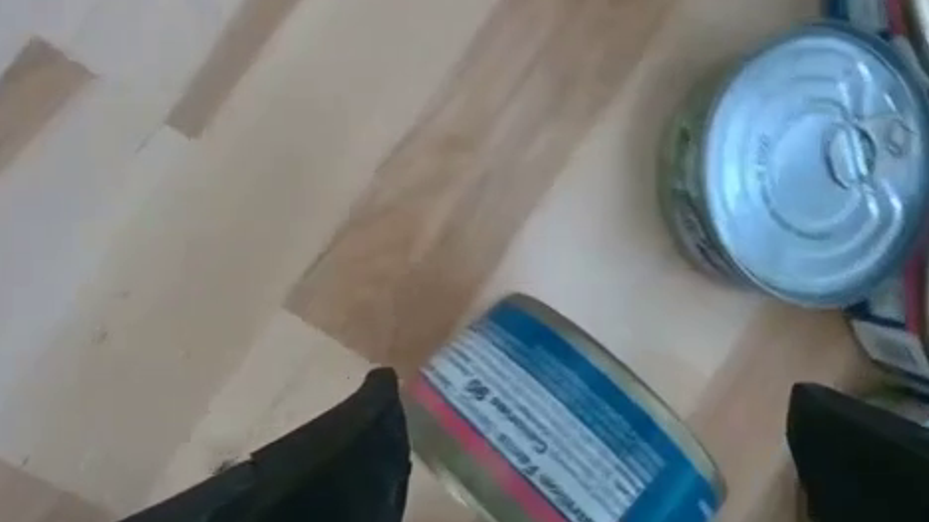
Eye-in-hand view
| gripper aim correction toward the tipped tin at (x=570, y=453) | left 0.6 cm; down 2.1 cm |
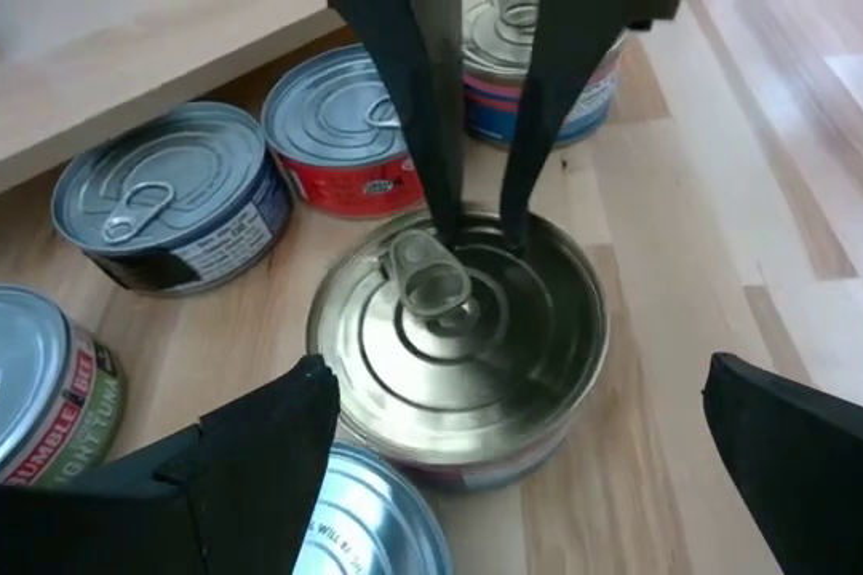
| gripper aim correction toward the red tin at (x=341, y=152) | left 6.4 cm; up 3.7 cm |
